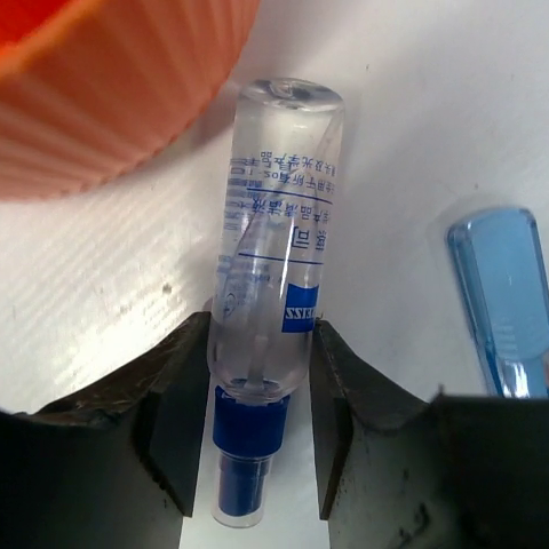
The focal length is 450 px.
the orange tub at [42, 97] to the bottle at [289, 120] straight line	7 centimeters
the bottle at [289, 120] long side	13 centimeters
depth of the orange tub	6 centimeters
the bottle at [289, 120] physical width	3 centimeters
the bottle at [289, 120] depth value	12 centimeters
